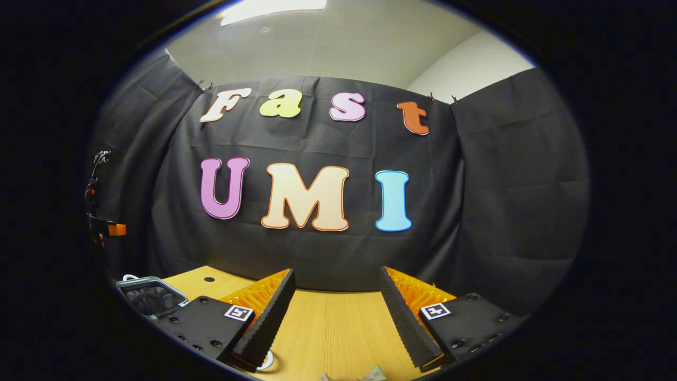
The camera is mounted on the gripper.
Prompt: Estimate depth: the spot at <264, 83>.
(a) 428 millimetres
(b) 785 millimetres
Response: b

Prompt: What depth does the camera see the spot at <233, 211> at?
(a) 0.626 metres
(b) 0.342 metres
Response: a

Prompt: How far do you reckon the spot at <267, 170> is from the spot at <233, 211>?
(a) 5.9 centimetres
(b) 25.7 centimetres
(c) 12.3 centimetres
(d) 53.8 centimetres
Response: b

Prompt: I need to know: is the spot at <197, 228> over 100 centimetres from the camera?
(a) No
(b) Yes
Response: a

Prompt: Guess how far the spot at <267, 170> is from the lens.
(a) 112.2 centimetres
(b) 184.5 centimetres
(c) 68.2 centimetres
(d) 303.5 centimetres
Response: c

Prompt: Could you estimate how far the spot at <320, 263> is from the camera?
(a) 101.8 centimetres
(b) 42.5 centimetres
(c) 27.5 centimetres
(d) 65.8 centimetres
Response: d

